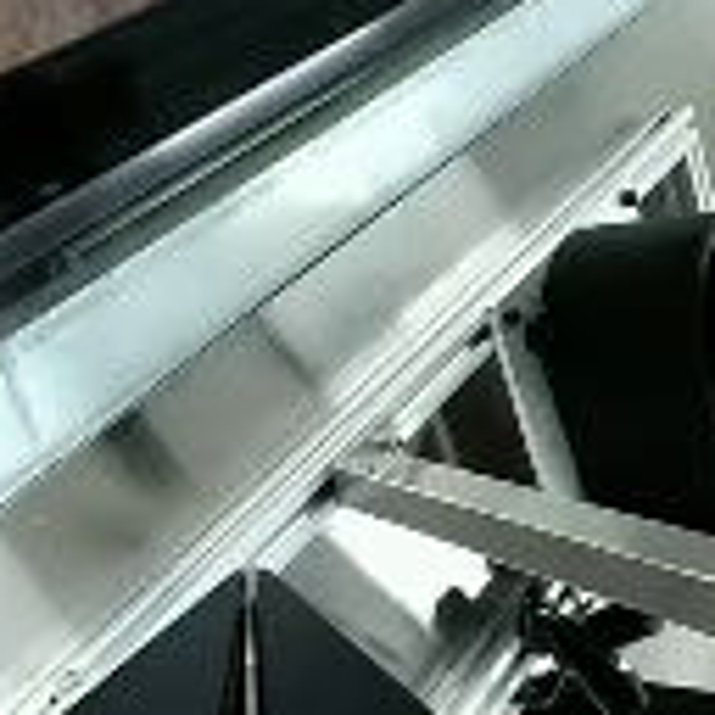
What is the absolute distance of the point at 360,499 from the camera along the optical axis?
469 millimetres

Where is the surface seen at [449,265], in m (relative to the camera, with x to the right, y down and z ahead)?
(0.039, -0.039, 0.578)

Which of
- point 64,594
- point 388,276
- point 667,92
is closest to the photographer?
point 64,594

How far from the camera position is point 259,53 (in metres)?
0.512

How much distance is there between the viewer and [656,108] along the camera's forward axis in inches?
29.54

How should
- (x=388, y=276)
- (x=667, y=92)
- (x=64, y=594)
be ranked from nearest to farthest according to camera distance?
1. (x=64, y=594)
2. (x=388, y=276)
3. (x=667, y=92)

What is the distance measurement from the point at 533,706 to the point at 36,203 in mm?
316

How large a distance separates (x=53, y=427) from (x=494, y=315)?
22.9 centimetres

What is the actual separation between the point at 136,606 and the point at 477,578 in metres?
0.205

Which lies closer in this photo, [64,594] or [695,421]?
[64,594]

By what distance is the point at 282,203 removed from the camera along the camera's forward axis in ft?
1.614

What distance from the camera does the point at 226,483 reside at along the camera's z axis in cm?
45.6

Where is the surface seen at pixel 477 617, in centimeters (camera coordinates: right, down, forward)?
(5.0, 10.8, 56.1)

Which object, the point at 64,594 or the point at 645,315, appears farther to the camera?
the point at 645,315

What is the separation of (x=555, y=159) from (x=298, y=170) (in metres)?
0.196

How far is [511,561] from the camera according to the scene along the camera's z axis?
1.380 ft

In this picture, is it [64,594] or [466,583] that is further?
[466,583]

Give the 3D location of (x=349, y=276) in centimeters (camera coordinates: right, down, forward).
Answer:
(-0.3, -3.1, 52.2)

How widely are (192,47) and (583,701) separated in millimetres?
329

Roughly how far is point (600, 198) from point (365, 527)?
237mm

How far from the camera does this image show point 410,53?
0.581 m

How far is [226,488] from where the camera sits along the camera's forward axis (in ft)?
1.464

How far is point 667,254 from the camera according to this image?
57.5 cm
